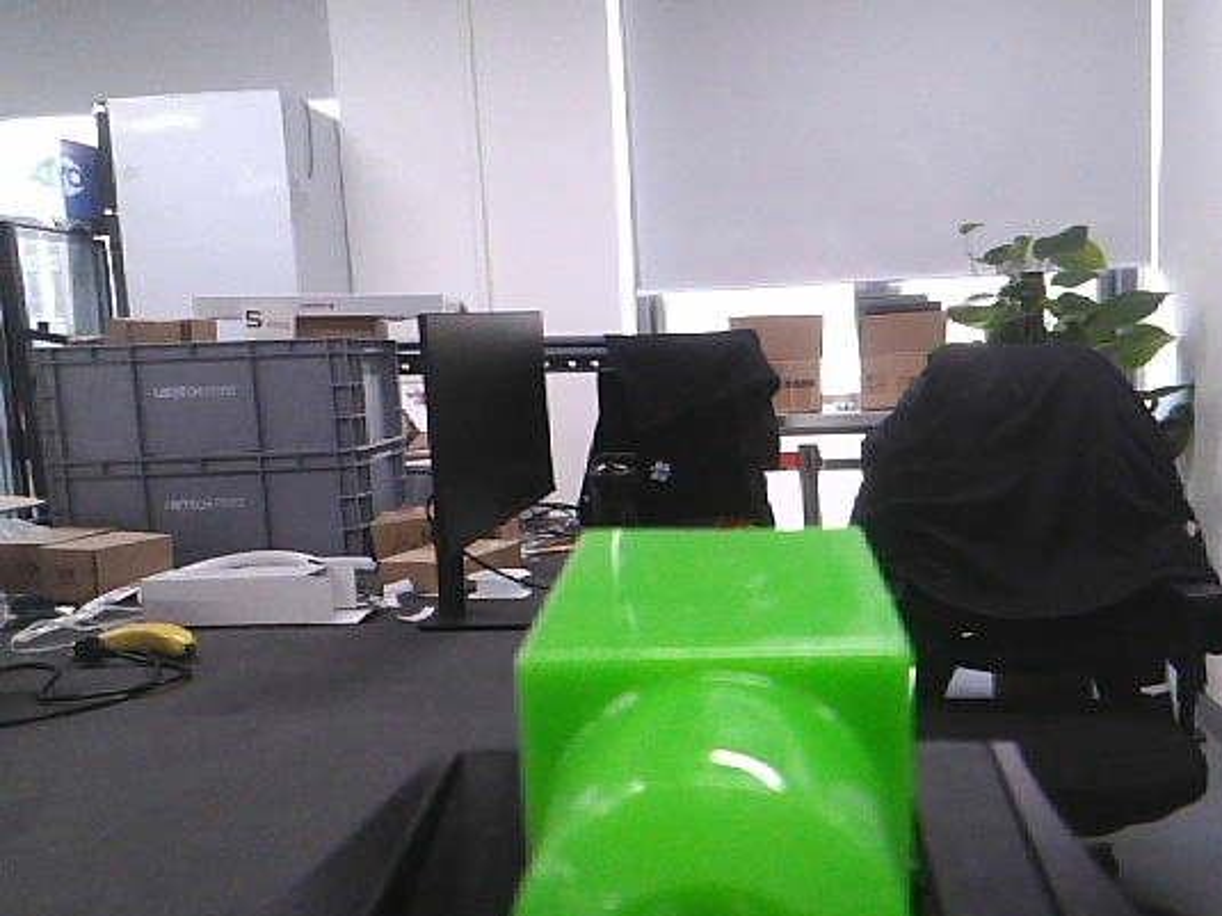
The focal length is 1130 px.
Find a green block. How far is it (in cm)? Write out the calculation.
Position in the image: (713, 688)
Edge pixels: (524, 812), (914, 812)
Size in pixels = 914 - 524 = 390 px
Physical size ≈ 3.1 cm
Distance = focal length · physical size / size in pixels = 1130 · 3.1 / 390 = 9.0 cm
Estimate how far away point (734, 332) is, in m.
2.30
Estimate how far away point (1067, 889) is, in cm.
8.5
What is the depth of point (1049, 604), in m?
2.02
